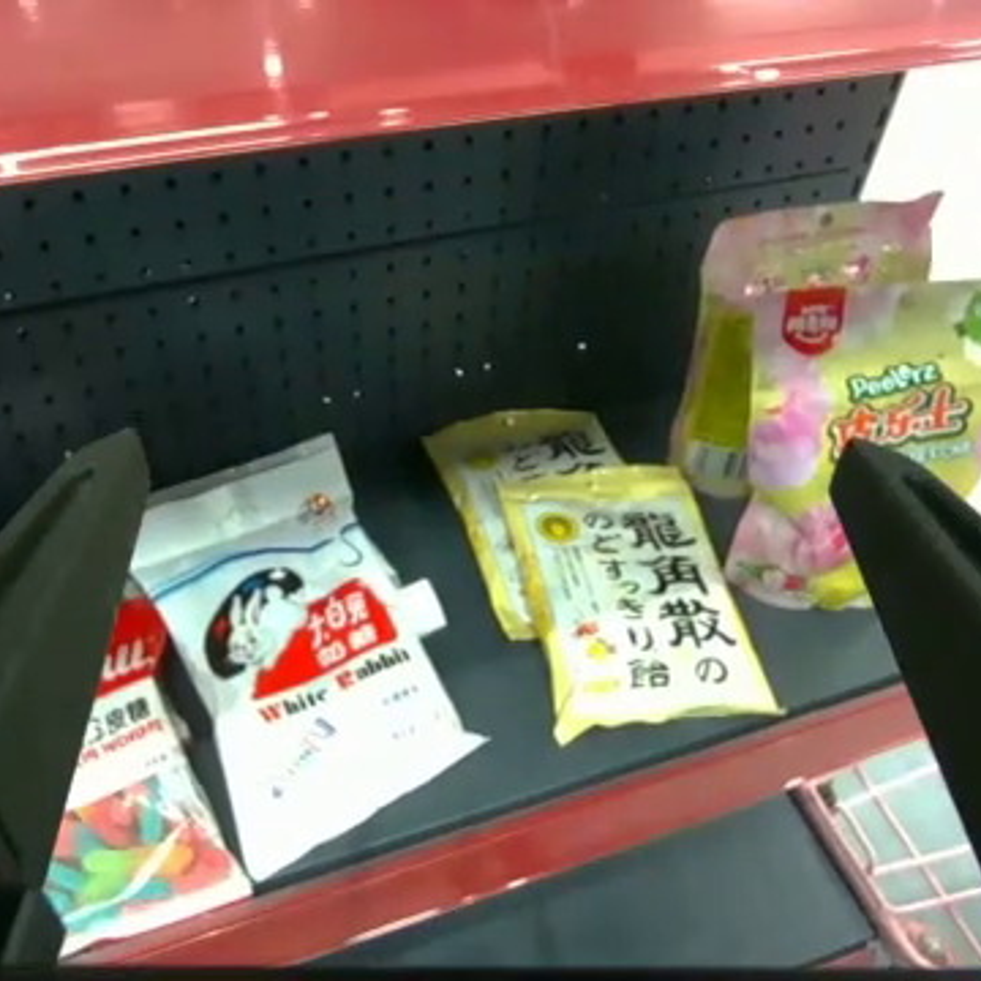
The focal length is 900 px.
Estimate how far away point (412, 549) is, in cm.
59.8
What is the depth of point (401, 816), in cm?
47.3
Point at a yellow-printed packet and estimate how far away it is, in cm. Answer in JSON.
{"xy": [652, 652], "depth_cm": 52.2}
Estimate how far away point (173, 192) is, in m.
0.496
